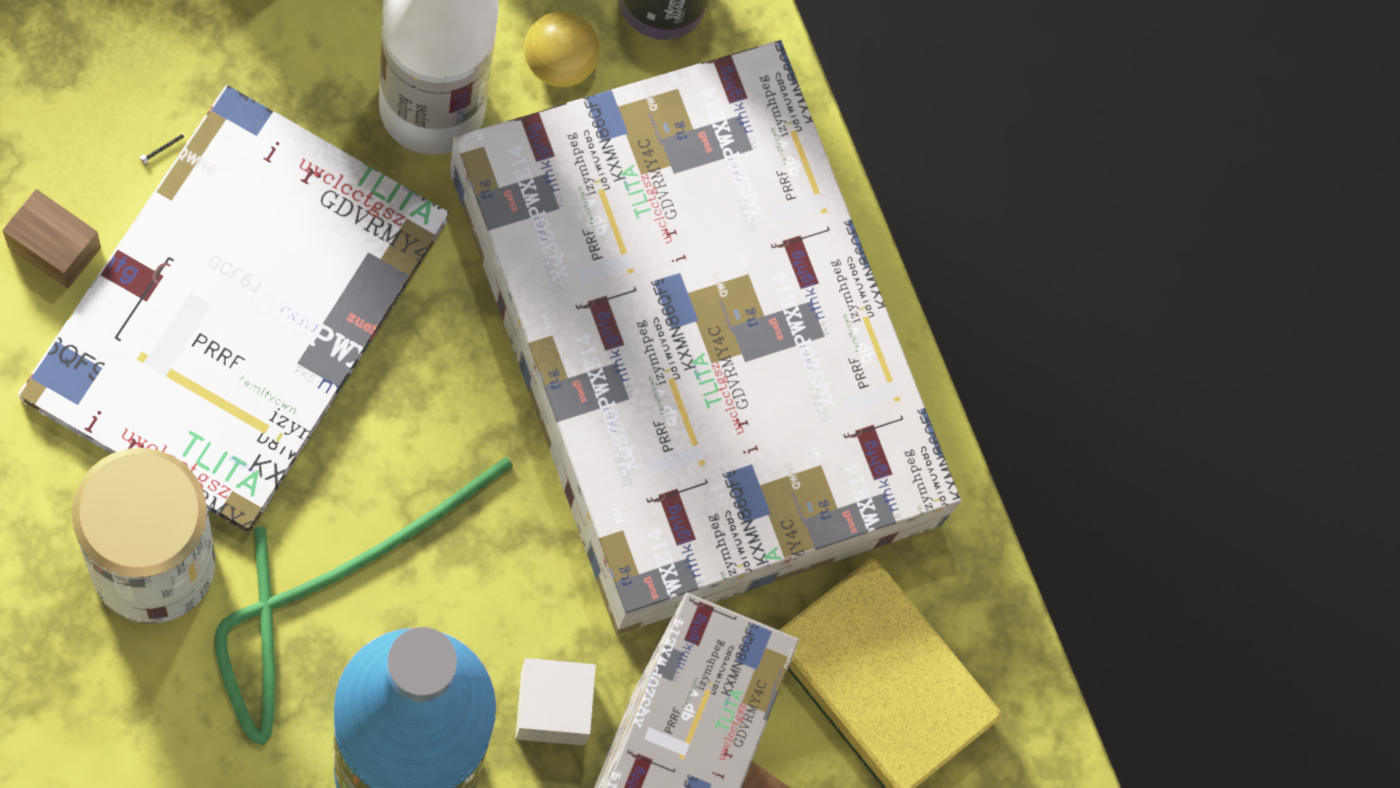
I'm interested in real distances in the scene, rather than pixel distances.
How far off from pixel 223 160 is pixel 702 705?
1.590ft

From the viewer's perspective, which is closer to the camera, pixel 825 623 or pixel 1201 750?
pixel 825 623

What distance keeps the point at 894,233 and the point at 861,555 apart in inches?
33.66

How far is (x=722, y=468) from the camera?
62.87 inches

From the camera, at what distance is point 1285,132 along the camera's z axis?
2.542m

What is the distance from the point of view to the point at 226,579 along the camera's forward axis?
5.276ft

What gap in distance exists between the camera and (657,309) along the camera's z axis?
161.7 cm

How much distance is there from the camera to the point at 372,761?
54.91 inches

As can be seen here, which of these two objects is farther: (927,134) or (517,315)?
(927,134)

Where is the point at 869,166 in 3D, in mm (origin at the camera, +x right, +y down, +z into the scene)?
(140, -188, 2489)

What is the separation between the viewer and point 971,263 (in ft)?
8.124

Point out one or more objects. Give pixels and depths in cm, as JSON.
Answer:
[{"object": "bottle", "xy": [412, 713], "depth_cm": 134.4}]

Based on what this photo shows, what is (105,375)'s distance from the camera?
63.68 inches

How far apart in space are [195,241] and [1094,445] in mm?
1007

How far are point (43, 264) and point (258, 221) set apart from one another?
11.8 centimetres

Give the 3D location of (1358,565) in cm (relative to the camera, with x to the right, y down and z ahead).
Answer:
(53.5, 13.9, 244.3)

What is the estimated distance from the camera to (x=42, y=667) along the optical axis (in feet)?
5.196
